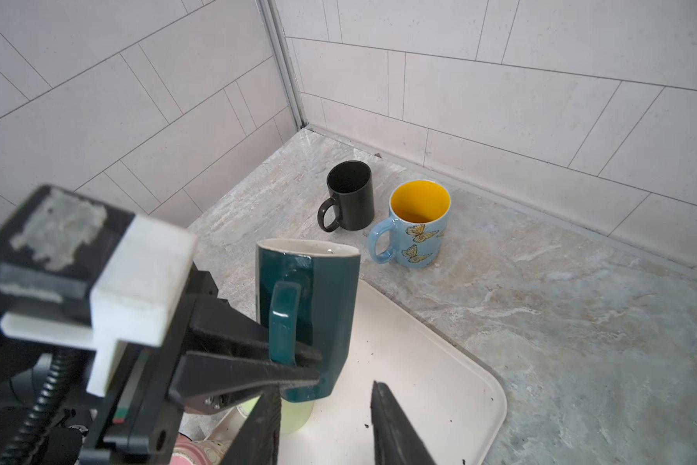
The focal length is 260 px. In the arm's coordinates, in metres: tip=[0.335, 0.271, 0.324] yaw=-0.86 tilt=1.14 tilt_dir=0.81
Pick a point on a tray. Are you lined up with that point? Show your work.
Tray: at (430, 362)
Spot straight below the gripper: (372, 449)
Gap right in the picture ≈ 0.093 m
Gap up in the picture ≈ 0.091 m
Picture right, in the arm's axes = (cos(yaw), sin(yaw)) = (cos(-0.86), sin(-0.86)) = (0.652, -0.758)
Picture up, in the arm's axes = (-sin(yaw), cos(yaw)) = (0.758, 0.652)
Move = gap right * picture right + gap up * picture up = 0.093 * (0.652, -0.758) + 0.091 * (0.758, 0.652) = (0.130, -0.011) m
Goal = tip + move = (0.335, 0.271) + (0.130, -0.011) = (0.465, 0.260) m
Distance to move = sqrt(0.130^2 + (-0.011)^2) = 0.130 m
Lined up (within 0.02 m)? 0.130 >= 0.02, so no
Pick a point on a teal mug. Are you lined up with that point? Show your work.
Teal mug: at (333, 305)
Spot straight below the gripper: (372, 449)
Gap right in the picture ≈ -0.004 m
Gap up in the picture ≈ 0.064 m
Picture right, in the arm's axes = (cos(yaw), sin(yaw)) = (cos(-0.86), sin(-0.86)) = (0.652, -0.758)
Picture up, in the arm's axes = (-sin(yaw), cos(yaw)) = (0.758, 0.652)
Move = gap right * picture right + gap up * picture up = -0.004 * (0.652, -0.758) + 0.064 * (0.758, 0.652) = (0.046, 0.045) m
Goal = tip + move = (0.335, 0.271) + (0.046, 0.045) = (0.381, 0.316) m
Distance to move = sqrt(0.046^2 + 0.045^2) = 0.064 m
Lined up (within 0.02 m)? 0.064 >= 0.02, so no
